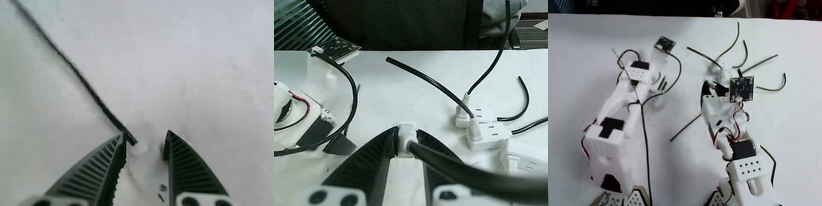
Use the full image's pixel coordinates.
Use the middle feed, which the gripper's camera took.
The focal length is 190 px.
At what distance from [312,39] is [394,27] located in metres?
0.585

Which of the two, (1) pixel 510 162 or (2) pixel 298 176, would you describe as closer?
(1) pixel 510 162

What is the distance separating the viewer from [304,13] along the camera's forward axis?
0.833 metres

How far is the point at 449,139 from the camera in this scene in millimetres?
270

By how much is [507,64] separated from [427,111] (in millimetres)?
183

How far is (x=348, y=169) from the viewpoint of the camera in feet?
0.296

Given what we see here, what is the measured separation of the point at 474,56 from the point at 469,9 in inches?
4.64

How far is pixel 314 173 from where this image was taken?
259 millimetres

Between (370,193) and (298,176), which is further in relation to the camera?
(298,176)

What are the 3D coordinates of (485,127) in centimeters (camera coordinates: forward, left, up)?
(25.7, -9.4, -3.2)

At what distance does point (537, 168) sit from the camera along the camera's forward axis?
22.4 cm

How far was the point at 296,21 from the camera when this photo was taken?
0.800 metres

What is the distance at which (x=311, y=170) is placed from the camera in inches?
10.33

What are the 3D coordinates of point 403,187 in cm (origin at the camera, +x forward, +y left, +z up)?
(23.4, 1.4, -10.1)

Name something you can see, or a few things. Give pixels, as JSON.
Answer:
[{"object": "white plug", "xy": [405, 134]}]

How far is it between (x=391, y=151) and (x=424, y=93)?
0.733ft

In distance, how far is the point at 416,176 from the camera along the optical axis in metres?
0.241

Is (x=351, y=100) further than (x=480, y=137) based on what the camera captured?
Yes
